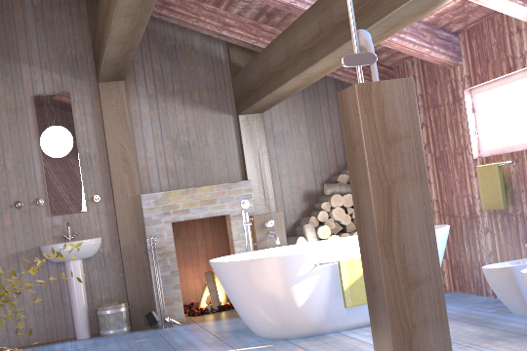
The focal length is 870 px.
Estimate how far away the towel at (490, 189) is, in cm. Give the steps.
Endpoints: (490, 163), (493, 210)
Actual size ~ 36.7 cm
Size in pixels = sqrt((493 - 490)**2 + (210 - 163)**2) = 47 px
Depth = focal length * actual size / size in pixels = 870 * 36.7 / 47 = 679.3 cm
